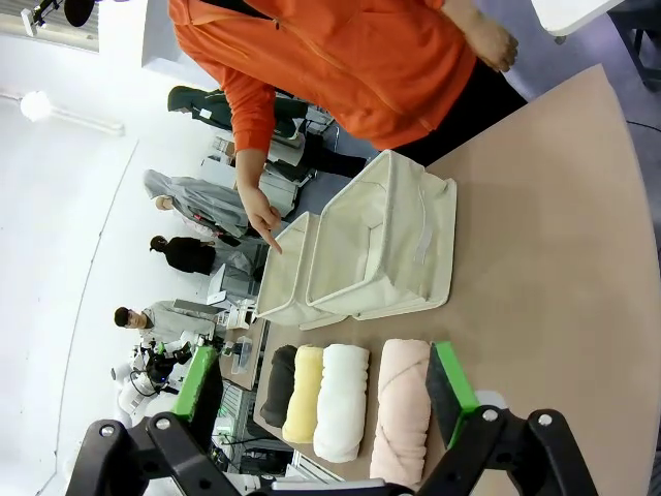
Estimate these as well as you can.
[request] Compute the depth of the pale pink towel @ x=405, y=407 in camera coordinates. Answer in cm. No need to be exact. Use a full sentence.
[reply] From the lens, the pale pink towel @ x=405, y=407 is about 47 cm away.
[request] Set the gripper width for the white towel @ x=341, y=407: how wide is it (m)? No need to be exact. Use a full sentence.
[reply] The real width of the white towel @ x=341, y=407 is roughly 0.08 m.
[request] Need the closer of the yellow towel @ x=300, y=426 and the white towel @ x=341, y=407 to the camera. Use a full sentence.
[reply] Weighing the yellow towel @ x=300, y=426 against the white towel @ x=341, y=407 for camera distance, the nearer is the white towel.
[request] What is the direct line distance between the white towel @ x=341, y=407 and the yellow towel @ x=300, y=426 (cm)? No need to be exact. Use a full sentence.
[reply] From the white towel @ x=341, y=407 to the yellow towel @ x=300, y=426 it is 17 cm.
